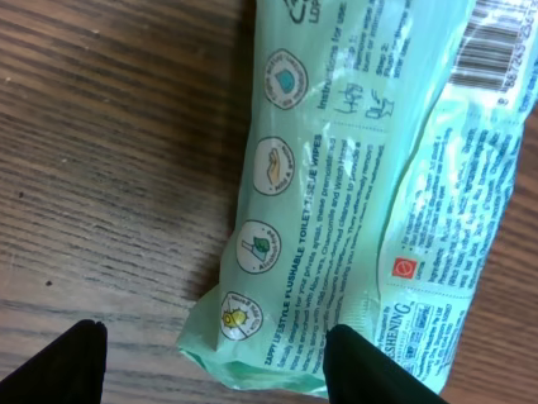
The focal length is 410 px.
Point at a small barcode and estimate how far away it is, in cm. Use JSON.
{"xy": [493, 48], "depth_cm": 9.1}
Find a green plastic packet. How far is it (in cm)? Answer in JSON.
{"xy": [408, 53], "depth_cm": 9.0}
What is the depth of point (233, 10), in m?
0.108
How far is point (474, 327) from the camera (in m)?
0.136
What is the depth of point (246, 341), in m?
0.104
